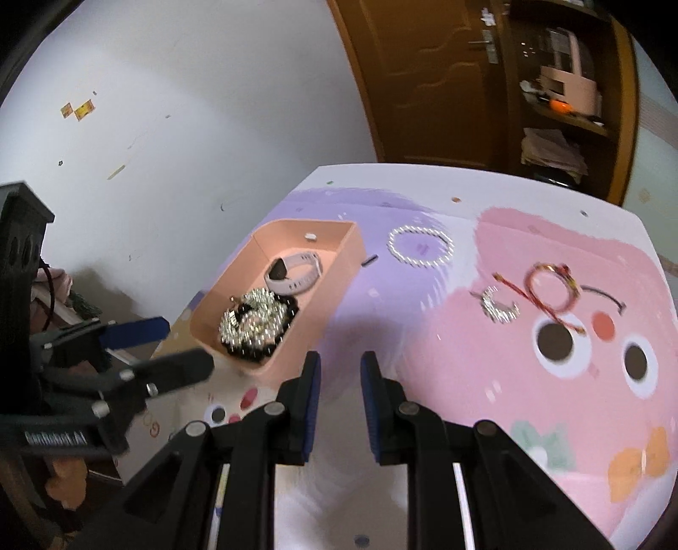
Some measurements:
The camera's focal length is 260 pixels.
> What's the depth to the point at (490,373)?
0.173 m
> What's the depth to the point at (302,84)?
0.900 m
> What's the depth to the point at (323,185)?
0.449 m
> What's the depth to the point at (461,261)?
0.252 m
> What's the depth to the point at (377,210)?
0.349 m
> What's the depth to the point at (480,166)?
1.230 m
> Estimate the camera's range to the point at (265,434).
0.066 m
> What's the as-the-crow-flies distance from the point at (461,261) to the point at (490,373)?
0.125 m
